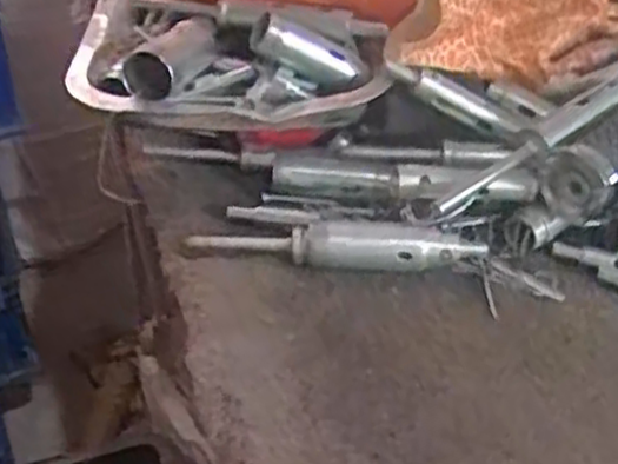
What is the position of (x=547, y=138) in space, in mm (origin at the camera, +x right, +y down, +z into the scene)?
(131, -51, 469)

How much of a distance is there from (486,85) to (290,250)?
0.171 meters

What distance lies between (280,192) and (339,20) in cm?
10.8

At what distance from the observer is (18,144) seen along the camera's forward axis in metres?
1.181

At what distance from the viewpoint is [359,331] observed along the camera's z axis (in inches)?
16.74

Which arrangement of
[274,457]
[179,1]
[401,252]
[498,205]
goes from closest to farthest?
[274,457] < [401,252] < [498,205] < [179,1]

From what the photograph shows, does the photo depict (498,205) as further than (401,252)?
Yes

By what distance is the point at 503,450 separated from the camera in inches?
14.90

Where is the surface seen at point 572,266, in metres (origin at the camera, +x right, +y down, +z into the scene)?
(0.144, 0.019, 0.468)

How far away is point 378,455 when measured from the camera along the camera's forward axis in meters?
0.372

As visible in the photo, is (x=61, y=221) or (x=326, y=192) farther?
(x=61, y=221)

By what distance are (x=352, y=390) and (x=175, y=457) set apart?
0.394m

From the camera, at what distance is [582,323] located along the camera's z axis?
0.442 metres

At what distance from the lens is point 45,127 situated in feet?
3.924

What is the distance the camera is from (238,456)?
14.45 inches

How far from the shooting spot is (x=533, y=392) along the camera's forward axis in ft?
1.328

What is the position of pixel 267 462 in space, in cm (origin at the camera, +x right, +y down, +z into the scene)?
(-1.7, 9.6, 36.5)

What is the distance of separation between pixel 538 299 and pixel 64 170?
3.028ft

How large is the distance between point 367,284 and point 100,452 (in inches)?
15.82

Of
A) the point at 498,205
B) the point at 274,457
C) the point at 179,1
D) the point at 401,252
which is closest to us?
the point at 274,457

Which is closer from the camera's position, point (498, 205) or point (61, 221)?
point (498, 205)

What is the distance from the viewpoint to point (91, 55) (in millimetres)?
520

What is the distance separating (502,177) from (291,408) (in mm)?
176
